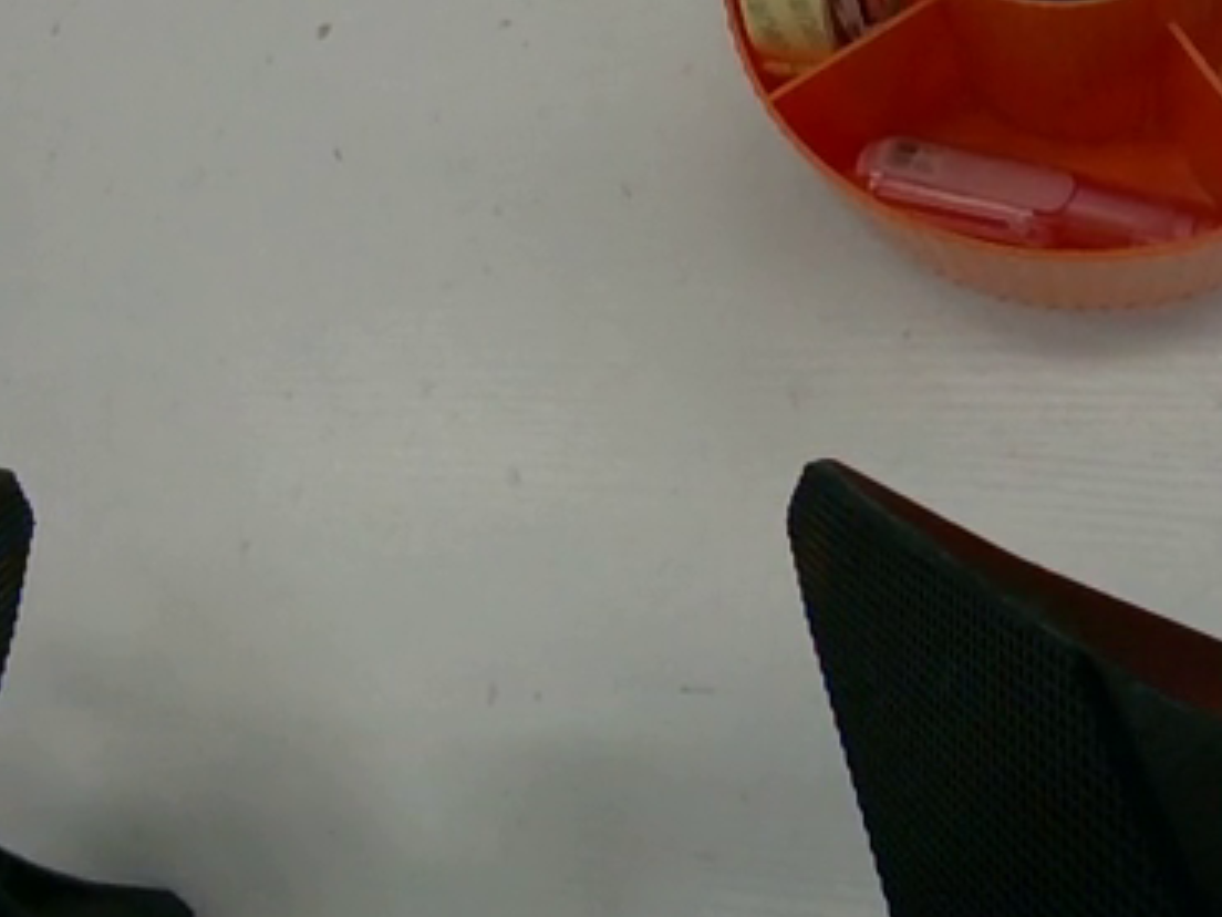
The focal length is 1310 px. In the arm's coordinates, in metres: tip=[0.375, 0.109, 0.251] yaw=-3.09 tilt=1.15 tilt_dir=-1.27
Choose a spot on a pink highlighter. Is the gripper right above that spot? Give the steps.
Pink highlighter: at (1011, 201)
Spot straight below the gripper: (846, 530)
Offset right in the picture ≈ 0.052 m
Offset up in the picture ≈ 0.073 m
Picture right, in the arm's axes = (cos(yaw), sin(yaw)) = (cos(-3.09), sin(-3.09)) = (-0.999, -0.052)
Picture up, in the arm's axes = (-sin(yaw), cos(yaw)) = (0.052, -0.999)
Move = offset right × picture right + offset up × picture up = 0.052 × (-0.999, -0.052) + 0.073 × (0.052, -0.999) = (-0.048, -0.076) m
Target = tip + move = (0.375, 0.109) + (-0.048, -0.076) = (0.327, 0.033) m
Distance to move = √((-0.048)² + (-0.076)²) = 0.090 m
Lined up (within 0.02 m)? 0.090 ≥ 0.02, so no
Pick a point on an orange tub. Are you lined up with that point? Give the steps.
Orange tub: at (1120, 91)
Spot straight below the gripper: (846, 530)
Offset right in the picture ≈ 0.078 m
Offset up in the picture ≈ 0.089 m
Picture right, in the arm's axes = (cos(yaw), sin(yaw)) = (cos(-3.09), sin(-3.09)) = (-0.999, -0.052)
Picture up, in the arm's axes = (-sin(yaw), cos(yaw)) = (0.052, -0.999)
Move = offset right × picture right + offset up × picture up = 0.078 × (-0.999, -0.052) + 0.089 × (0.052, -0.999) = (-0.073, -0.093) m
Target = tip + move = (0.375, 0.109) + (-0.073, -0.093) = (0.302, 0.016) m
Distance to move = √((-0.073)² + (-0.093)²) = 0.118 m
Lined up (within 0.02 m)? 0.118 ≥ 0.02, so no
